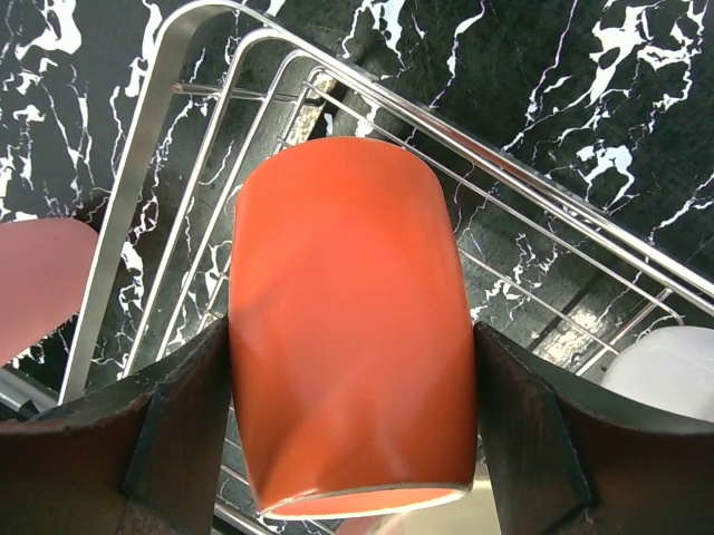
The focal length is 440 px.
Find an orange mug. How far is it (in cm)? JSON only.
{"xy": [353, 361], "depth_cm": 10.3}
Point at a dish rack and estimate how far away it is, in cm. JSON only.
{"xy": [576, 229], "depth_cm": 22.5}
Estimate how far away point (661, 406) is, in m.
0.151
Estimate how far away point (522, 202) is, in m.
0.226
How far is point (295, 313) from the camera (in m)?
0.110
